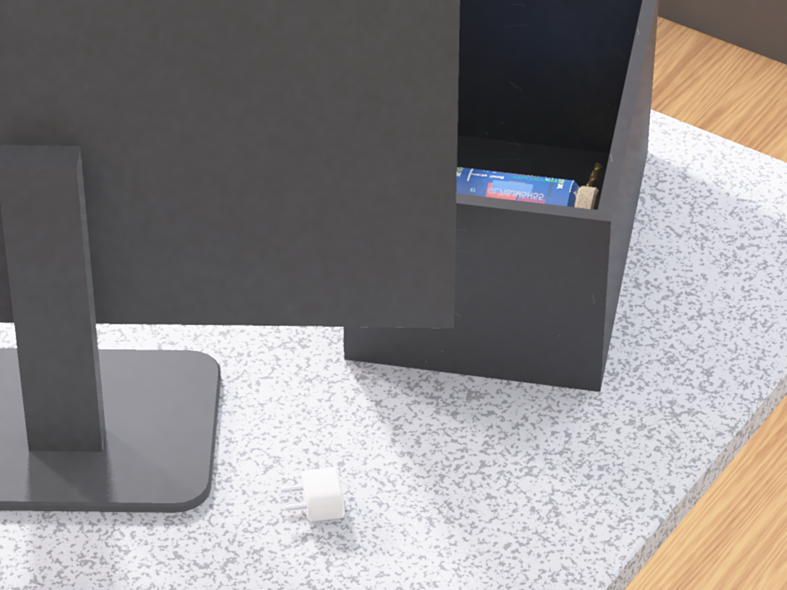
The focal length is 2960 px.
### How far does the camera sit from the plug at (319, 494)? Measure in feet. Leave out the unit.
7.0

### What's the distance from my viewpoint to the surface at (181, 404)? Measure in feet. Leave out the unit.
7.3

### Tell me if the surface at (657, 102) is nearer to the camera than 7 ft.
No.

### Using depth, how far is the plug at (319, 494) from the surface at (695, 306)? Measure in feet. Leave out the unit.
1.2

